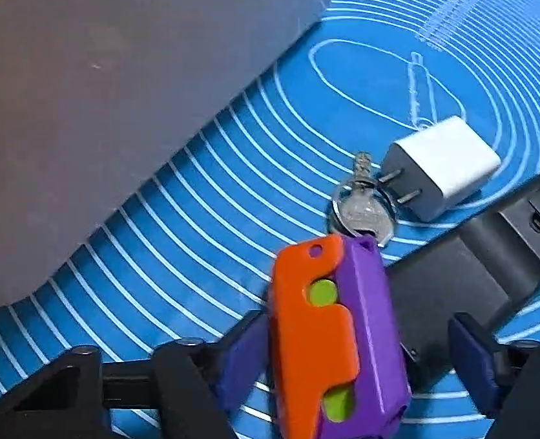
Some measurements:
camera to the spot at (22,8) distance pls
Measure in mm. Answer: I'd estimate 79 mm.
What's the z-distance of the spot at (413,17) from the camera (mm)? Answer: I'd estimate 323 mm.
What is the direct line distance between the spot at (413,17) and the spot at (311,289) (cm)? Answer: Close to 26.4 cm.
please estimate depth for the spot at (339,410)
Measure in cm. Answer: It's 12.2 cm away.
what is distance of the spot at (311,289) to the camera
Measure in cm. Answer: Approximately 14.2 cm.
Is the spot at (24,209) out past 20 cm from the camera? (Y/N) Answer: N.
